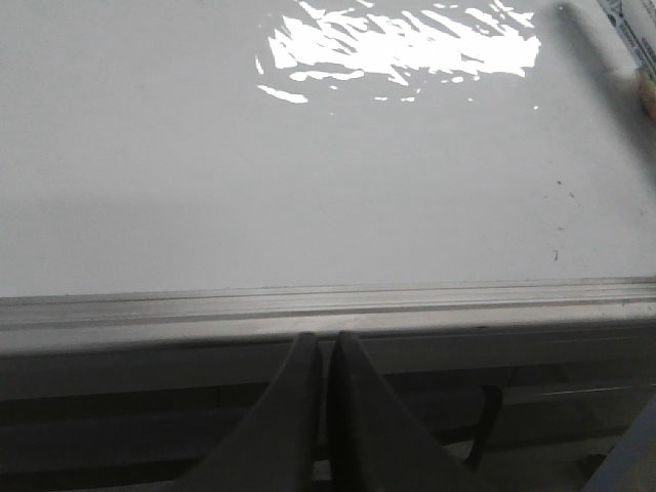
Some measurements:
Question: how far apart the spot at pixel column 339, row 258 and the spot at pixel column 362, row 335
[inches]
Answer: I'd say 1.2 inches.

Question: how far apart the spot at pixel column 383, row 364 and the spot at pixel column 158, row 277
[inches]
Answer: I'd say 3.4 inches.

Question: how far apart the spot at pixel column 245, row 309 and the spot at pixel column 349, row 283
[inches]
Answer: I'd say 1.6 inches.

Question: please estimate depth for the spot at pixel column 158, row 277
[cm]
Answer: I'd estimate 18.0 centimetres.

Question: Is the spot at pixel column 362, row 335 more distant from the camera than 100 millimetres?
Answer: yes

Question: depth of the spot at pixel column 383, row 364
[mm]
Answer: About 185 millimetres.

